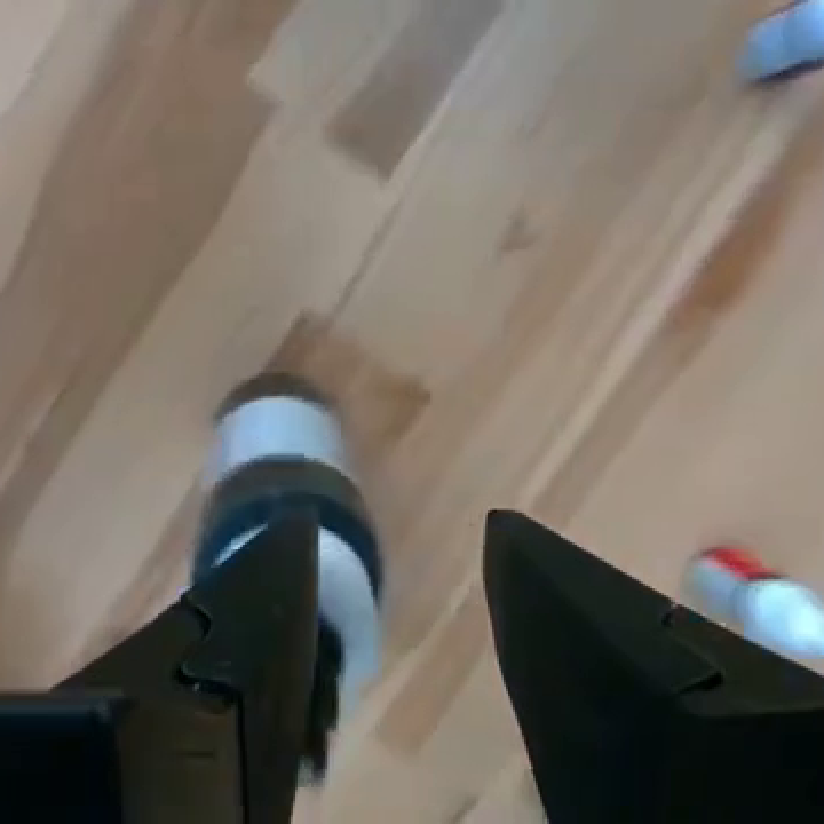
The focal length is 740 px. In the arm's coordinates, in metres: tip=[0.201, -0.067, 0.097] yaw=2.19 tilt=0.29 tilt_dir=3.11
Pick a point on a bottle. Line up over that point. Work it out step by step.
Bottle: at (765, 605)
Spot straight below the gripper: (319, 443)
Gap right in the image ≈ 0.120 m
Gap up in the image ≈ -0.044 m
Image right, in the arm's axes = (cos(yaw), sin(yaw)) = (cos(2.19), sin(2.19)) = (-0.580, 0.814)
Image up, in the arm's axes = (-sin(yaw), cos(yaw)) = (-0.814, -0.580)
Move = gap right × image right + gap up × image up = 0.120 × (-0.580, 0.814) + (-0.044) × (-0.814, -0.580) = (-0.034, 0.123) m
Goal = tip + move = (0.201, -0.067) + (-0.034, 0.123) = (0.167, 0.056) m
Length of the move = √((-0.034)² + 0.123²) = 0.128 m
Lined up before the move (within 0.02 m)? 0.128 ≥ 0.02, so no
